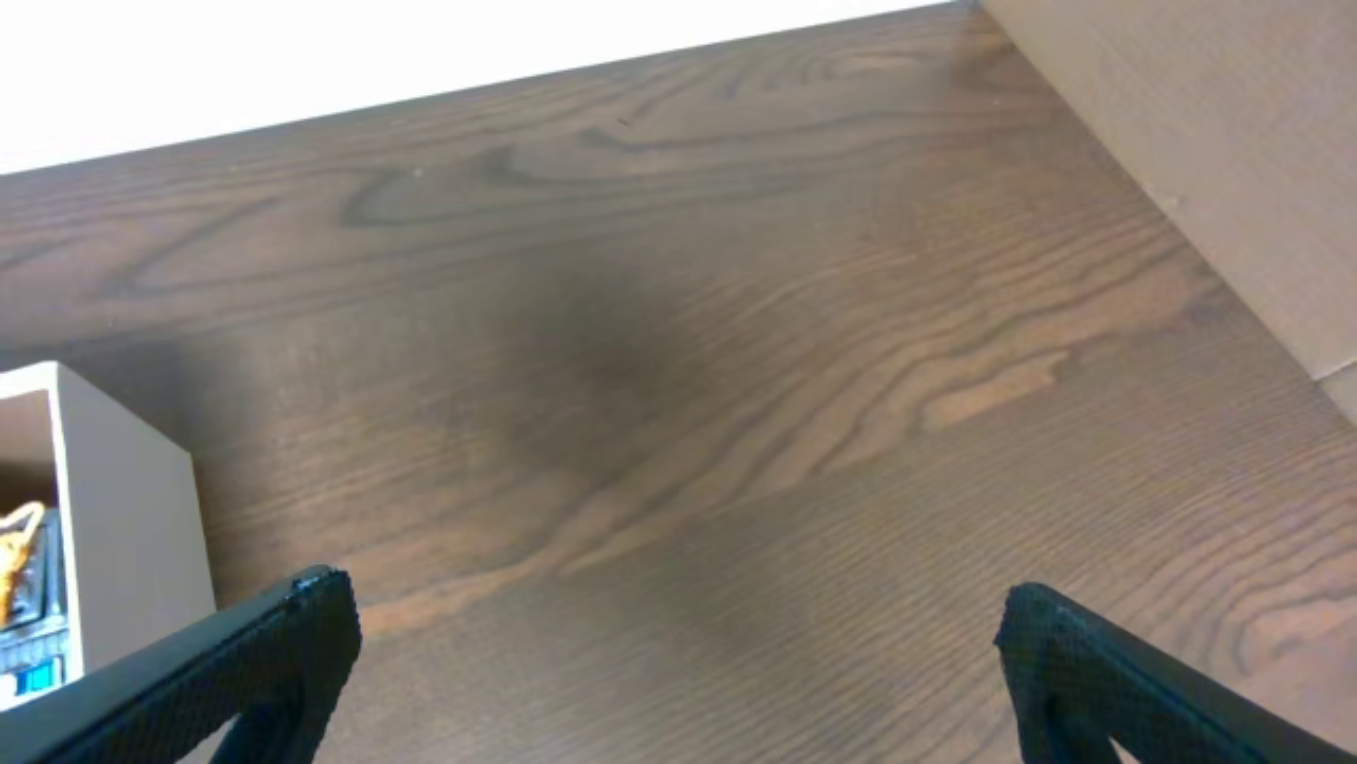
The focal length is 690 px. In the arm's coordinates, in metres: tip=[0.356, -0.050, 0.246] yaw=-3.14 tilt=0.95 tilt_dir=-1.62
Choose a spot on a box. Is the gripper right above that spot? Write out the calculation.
Box: at (87, 459)
Where the gripper would land: (630, 731)
Gap right in the image: about -0.211 m
Gap up in the image: about 0.082 m
Image right, in the arm's axes = (cos(yaw), sin(yaw)) = (cos(-3.14), sin(-3.14)) = (-1.000, -0.002)
Image up, in the arm's axes = (-sin(yaw), cos(yaw)) = (0.002, -1.000)
Move = gap right * image right + gap up * image up = -0.211 * (-1.000, -0.002) + 0.082 * (0.002, -1.000) = (0.211, -0.082) m
Target = tip + move = (0.356, -0.050) + (0.211, -0.082) = (0.567, -0.132) m
Length of the move = sqrt(0.211^2 + (-0.082)^2) = 0.226 m
Lined up (within 0.02 m)? 0.226 >= 0.02, so no
